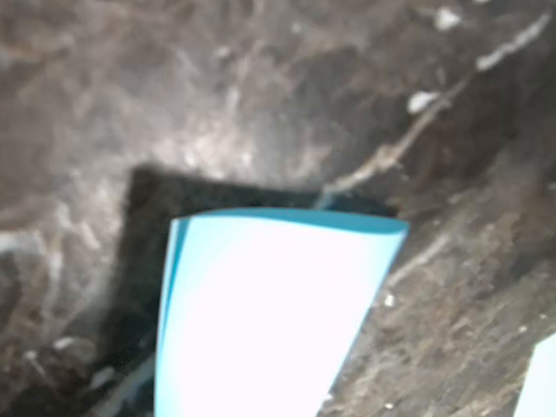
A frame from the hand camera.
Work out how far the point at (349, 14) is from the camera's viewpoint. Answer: The point at (349, 14) lies at roughly 7.9 centimeters from the camera.
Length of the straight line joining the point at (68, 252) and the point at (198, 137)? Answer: distance from the point at (68, 252) to the point at (198, 137) is roughly 2.6 centimeters
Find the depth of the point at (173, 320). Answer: From the viewpoint of this photo, the point at (173, 320) is 7.6 centimeters away.
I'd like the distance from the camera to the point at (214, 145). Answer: Along the camera's viewing axis, the point at (214, 145) is 7.4 centimeters out.
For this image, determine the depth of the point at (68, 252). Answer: The distance from the camera to the point at (68, 252) is 6.7 centimeters.
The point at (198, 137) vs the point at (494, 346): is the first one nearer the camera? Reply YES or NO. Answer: YES
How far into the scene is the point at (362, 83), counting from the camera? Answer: The point at (362, 83) has a depth from the camera of 8.6 centimeters.
